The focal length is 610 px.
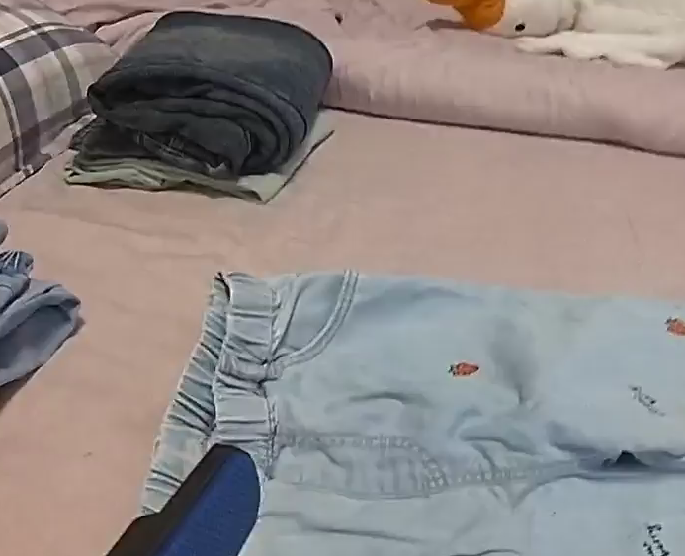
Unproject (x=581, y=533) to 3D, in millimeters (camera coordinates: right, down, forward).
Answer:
(114, 131, 269)

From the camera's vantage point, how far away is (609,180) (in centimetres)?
59.7

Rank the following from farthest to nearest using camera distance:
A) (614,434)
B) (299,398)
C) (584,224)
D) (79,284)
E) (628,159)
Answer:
(628,159), (584,224), (79,284), (299,398), (614,434)

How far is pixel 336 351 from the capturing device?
381 millimetres

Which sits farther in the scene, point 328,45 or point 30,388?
point 328,45

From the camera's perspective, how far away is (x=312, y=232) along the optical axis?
0.518 m

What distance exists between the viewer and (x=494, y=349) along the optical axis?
37.8 cm

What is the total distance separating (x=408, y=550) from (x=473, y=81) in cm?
56.5

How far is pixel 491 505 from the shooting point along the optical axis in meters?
0.289

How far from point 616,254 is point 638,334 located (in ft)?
0.427

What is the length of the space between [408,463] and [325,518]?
5.4 centimetres

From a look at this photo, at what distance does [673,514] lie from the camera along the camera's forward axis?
27.0 centimetres

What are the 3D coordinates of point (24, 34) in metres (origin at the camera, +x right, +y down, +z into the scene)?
(-0.389, -0.269, 0.596)

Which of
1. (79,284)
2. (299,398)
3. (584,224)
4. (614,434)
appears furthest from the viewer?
(584,224)

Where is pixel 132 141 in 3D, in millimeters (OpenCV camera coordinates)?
(-213, -130, 567)

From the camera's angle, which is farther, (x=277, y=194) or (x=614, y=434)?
(x=277, y=194)

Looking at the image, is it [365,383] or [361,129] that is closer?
[365,383]

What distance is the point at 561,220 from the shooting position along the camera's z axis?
528 mm

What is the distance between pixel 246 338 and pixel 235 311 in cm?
1.7

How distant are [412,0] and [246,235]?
655mm

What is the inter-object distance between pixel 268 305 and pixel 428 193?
10.30 inches

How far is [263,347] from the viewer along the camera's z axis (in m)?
0.353

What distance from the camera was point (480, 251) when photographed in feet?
1.609
